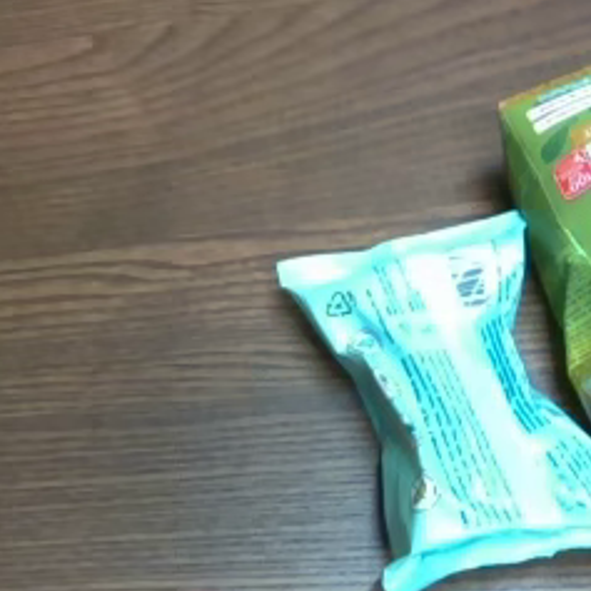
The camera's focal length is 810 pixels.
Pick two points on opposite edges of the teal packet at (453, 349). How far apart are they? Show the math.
True size ≈ 11.5 cm
Edges: (414, 235), (524, 558)
Size in pixels = √((524 - 414)² + (558 - 235)²) = 341 px
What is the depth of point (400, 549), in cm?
25.0
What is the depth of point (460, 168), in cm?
32.6
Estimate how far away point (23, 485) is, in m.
0.302
